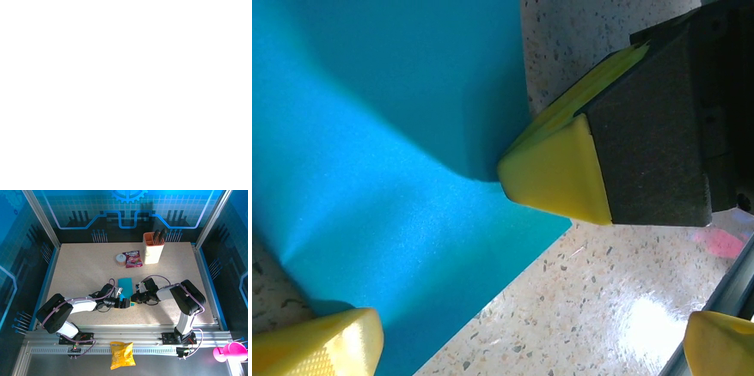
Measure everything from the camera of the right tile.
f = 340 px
How big a vertical shift, in the end effector's frame, aims the gripper at the paper at [381, 172] (cm)? Roughly is fine. Digits only. Positive means down.

-4

Is the paper at [381, 172] on the gripper's right or left side?

left

How far does the hand have to reach forward to get level with the paper at [381, 172] (cm)? Roughly is fine. Digits only.

2

